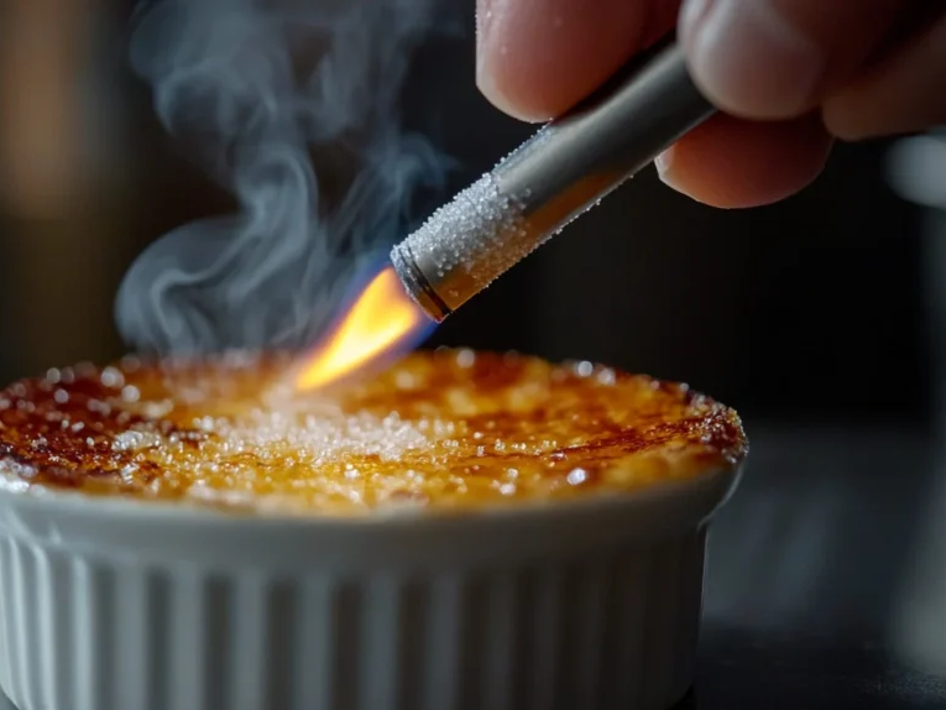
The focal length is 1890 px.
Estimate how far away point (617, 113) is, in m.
0.198
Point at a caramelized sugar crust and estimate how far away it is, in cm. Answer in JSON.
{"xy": [348, 433], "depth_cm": 23.6}
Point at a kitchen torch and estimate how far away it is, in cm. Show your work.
Position in the image: (549, 179)
Opposite edges: (407, 291), (685, 73)
Size in pixels = √((685 - 407)² + (291 - 73)²) = 353 px
Real size ≈ 3.8 cm
Depth = focal length · real size / size in pixels = 1890 · 3.8 / 353 = 20.3 cm
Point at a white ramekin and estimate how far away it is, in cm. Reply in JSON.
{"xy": [343, 603], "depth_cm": 19.4}
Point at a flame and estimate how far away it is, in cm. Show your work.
Position in the image: (365, 333)
Opposite edges: (297, 389), (408, 296)
Size in pixels = √((408 - 297)² + (389 - 296)²) = 145 px
Real size ≈ 1.7 cm
Depth = focal length · real size / size in pixels = 1890 · 1.7 / 145 = 22.2 cm
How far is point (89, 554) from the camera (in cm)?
19.9
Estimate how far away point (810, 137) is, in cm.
22.7
